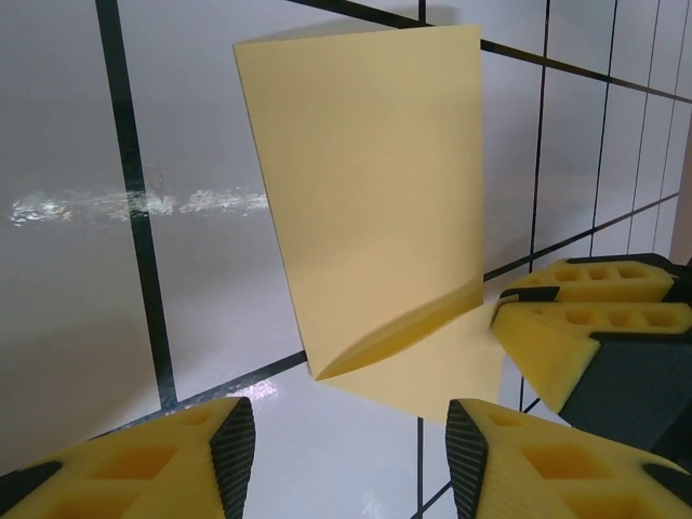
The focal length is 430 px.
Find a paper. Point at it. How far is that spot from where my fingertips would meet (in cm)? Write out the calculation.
Where the fingertips would meet: pixel (350, 417), depth ≈ 9.4 cm
Paper: pixel (366, 119), depth ≈ 13.3 cm
Forward = object depth − fingertip depth = 13.3 − 9.4 = 3.9 cm
Right of the fingertips ≈ 0.5 cm
Down from the fingertips ≈ -7.9 cm
Total distance = √(forward² + right² + down²) = √(3.9² + 0.5² + (-7.9)²) = 8.8 cm
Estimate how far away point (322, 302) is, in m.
0.13
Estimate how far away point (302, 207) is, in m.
0.12
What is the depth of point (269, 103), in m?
0.11
